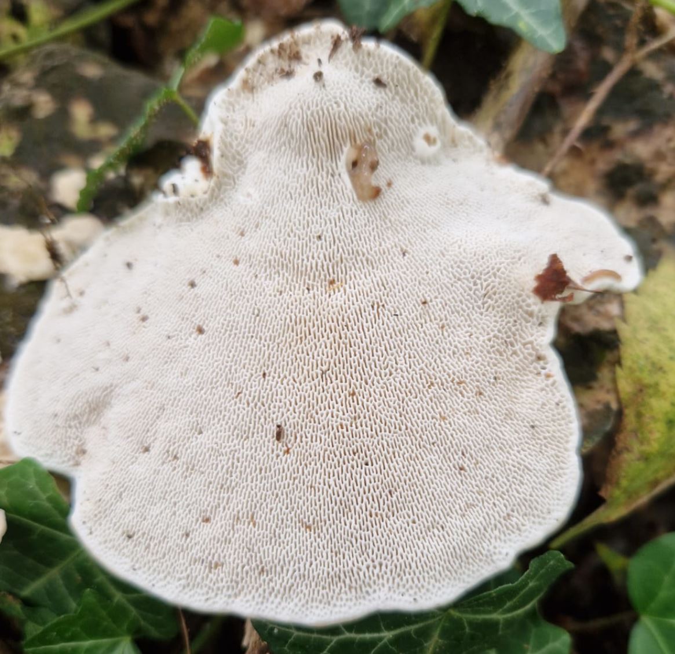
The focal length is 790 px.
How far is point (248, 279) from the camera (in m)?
0.160
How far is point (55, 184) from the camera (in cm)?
21.1
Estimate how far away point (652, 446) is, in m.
0.178
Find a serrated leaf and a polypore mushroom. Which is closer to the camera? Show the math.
Serrated leaf: at (138, 131), depth ~ 18.5 cm
Polypore mushroom: at (318, 352), depth ~ 15.3 cm
Comparison: 15.3 < 18.5
Closer to the camera: polypore mushroom
